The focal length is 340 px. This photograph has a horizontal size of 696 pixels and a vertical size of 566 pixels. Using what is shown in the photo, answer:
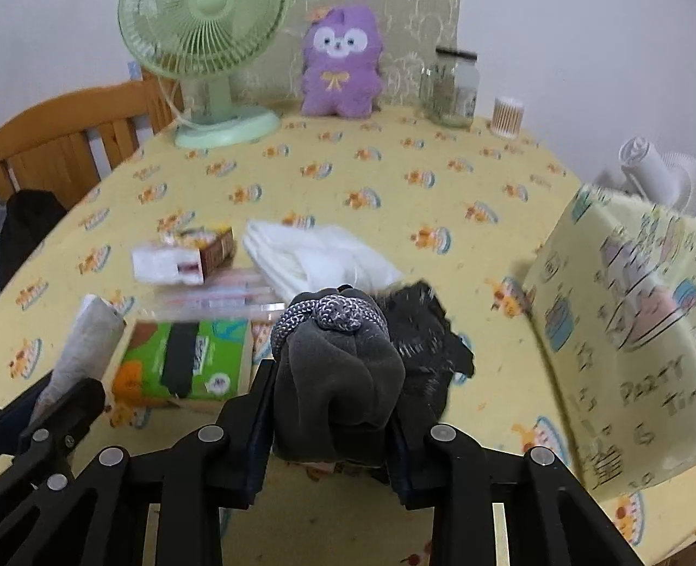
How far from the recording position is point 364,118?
1.703 ft

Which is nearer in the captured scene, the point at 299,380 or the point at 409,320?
the point at 299,380

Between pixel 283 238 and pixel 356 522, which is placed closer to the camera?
pixel 356 522

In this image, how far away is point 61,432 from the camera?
80mm

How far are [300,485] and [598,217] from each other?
19.8cm

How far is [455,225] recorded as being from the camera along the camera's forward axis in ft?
0.961

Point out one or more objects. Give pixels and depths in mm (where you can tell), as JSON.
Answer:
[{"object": "green tissue pack", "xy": [189, 356], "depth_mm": 153}, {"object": "yellow tablecloth", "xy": [382, 173], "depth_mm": 362}, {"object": "grey cord", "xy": [333, 318]}, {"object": "black cloth", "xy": [426, 348]}, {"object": "green fan", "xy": [205, 22], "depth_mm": 269}, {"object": "yellow fabric box", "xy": [654, 337]}]

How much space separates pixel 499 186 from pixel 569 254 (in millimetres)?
227

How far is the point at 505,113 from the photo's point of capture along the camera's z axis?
0.488m

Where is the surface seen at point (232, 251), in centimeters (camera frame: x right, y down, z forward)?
(-9.0, -2.5, 25.2)

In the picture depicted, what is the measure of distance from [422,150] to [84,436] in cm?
45.8

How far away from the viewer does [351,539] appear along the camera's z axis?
11.6 cm

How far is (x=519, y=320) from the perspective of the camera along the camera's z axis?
0.213 meters

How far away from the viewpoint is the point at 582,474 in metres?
0.128

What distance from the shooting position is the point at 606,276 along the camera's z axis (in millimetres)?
127

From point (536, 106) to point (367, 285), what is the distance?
66.2cm

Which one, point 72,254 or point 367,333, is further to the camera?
point 72,254

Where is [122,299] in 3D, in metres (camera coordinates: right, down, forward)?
(-0.170, 0.012, 0.213)
